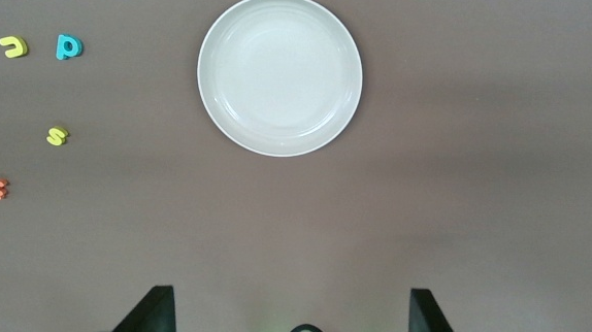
### Which direction, left or right, aligns the end effector with the beige plate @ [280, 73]? Answer in a sentence.
Pretty sure it's left.

### What's the remaining forward stroke to the beige plate? Answer in a sentence.
I'd say 35.2 cm.

